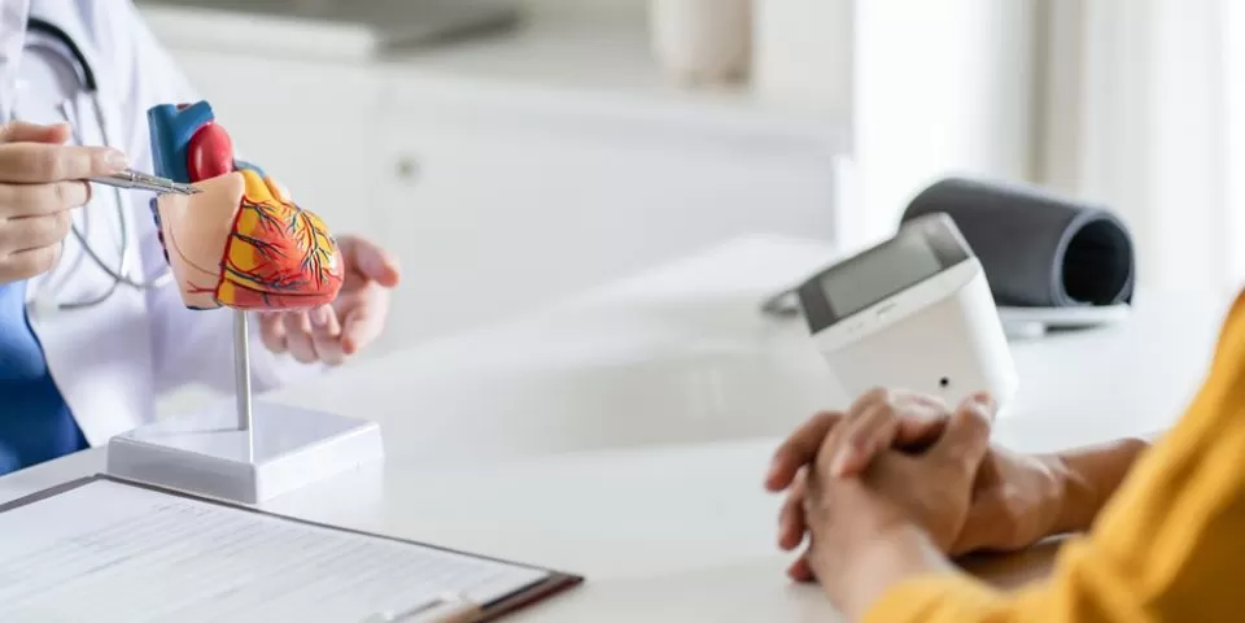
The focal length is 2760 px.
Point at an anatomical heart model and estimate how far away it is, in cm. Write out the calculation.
Position in the image: (234, 223)
Edge pixels: (148, 112), (304, 306)
Span in pixels = sqrt((304 - 148)**2 + (306 - 112)**2) = 249 px
Actual span ~ 14.5 cm
Depth = focal length * actual span / span in pixels = 2760 * 14.5 / 249 = 160.7 cm
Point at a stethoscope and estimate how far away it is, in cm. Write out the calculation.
Position in the image: (86, 214)
Edge pixels: (62, 30), (101, 303)
Span in pixels = sqrt((101 - 62)**2 + (303 - 30)**2) = 276 px
Actual span ~ 18.8 cm
Depth = focal length * actual span / span in pixels = 2760 * 18.8 / 276 = 188.0 cm
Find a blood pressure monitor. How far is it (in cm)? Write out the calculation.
Position in the image: (912, 318)
Edge pixels: (806, 282), (1010, 352)
Span in pixels = sqrt((1010 - 806)**2 + (352 - 282)**2) = 216 px
Actual span ~ 13.9 cm
Depth = focal length * actual span / span in pixels = 2760 * 13.9 / 216 = 177.6 cm
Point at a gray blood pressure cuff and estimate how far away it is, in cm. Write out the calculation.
Position in the image: (1038, 243)
Edge pixels: (918, 196), (1131, 282)
Span in pixels = sqrt((1131 - 918)**2 + (282 - 196)**2) = 230 px
Actual span ~ 16.5 cm
Depth = focal length * actual span / span in pixels = 2760 * 16.5 / 230 = 198.0 cm
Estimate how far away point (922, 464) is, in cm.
151.5
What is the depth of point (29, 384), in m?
1.836
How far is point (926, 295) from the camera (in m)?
1.755
